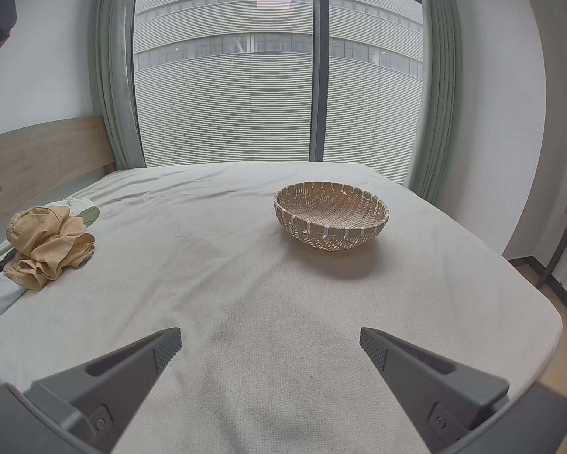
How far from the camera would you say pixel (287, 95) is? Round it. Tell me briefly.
Looks like 1.3 meters.
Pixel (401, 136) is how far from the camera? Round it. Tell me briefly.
It's roughly 1.4 meters from the lens.
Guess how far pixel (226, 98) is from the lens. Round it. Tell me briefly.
That's 1.2 meters.
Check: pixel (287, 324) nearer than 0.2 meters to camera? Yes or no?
No.
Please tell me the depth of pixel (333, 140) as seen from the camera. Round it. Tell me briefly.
Roughly 1.4 meters from the viewpoint.
